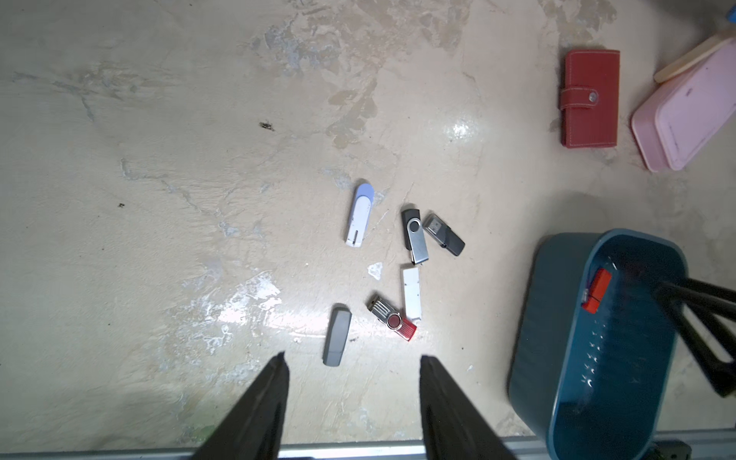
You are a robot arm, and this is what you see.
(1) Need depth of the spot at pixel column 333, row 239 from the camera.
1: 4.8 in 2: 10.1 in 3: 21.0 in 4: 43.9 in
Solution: 2
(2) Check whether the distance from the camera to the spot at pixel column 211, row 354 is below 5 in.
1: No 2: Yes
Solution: 1
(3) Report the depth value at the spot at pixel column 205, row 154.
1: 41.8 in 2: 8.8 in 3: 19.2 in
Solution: 2
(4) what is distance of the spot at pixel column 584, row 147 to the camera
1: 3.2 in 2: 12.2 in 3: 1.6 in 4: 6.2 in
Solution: 2
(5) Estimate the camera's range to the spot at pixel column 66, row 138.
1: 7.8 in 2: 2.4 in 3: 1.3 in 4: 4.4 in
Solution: 1
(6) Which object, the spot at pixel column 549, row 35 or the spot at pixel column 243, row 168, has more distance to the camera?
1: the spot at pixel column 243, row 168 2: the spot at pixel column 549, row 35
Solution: 2
